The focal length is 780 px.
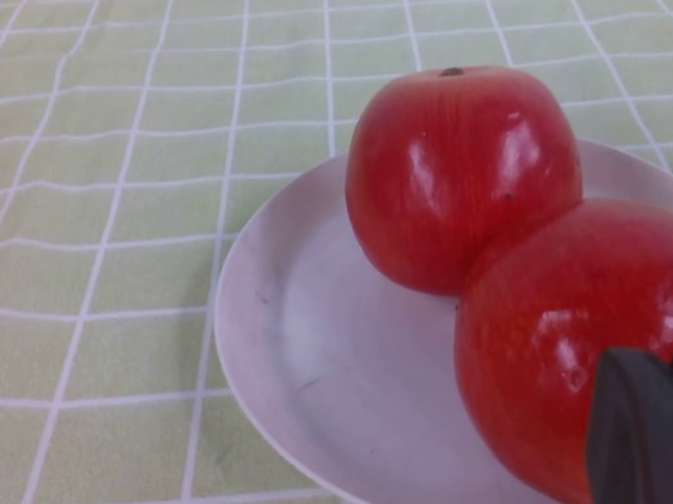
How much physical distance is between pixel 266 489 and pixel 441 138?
0.388ft

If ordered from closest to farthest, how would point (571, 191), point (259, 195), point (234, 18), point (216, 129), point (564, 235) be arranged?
1. point (564, 235)
2. point (571, 191)
3. point (259, 195)
4. point (216, 129)
5. point (234, 18)

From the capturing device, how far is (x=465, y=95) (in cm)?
23.6

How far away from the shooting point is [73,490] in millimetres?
246

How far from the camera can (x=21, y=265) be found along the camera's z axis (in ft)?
1.058

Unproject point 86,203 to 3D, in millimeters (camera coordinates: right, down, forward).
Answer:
(-110, -22, 350)

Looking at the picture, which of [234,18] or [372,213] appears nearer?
[372,213]

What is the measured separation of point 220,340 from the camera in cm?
25.8

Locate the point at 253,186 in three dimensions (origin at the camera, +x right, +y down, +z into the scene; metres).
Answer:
(-0.037, -0.029, 0.349)

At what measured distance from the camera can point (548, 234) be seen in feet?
0.662

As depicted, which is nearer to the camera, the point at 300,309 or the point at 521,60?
the point at 300,309

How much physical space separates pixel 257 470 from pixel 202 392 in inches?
1.47

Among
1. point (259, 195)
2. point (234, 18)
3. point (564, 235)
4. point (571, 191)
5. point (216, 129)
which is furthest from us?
point (234, 18)

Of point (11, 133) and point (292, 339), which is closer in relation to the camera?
point (292, 339)

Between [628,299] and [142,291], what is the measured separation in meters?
0.190

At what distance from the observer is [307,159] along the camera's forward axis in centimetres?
36.2

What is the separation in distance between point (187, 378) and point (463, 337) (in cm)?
10.9

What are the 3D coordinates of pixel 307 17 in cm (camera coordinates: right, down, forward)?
(-1.7, -14.0, 46.6)

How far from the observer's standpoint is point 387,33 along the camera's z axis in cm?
44.5

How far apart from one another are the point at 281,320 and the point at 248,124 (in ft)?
0.445

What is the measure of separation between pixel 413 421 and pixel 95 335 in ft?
0.402

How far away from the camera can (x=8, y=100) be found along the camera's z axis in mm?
419

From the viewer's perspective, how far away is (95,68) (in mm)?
437
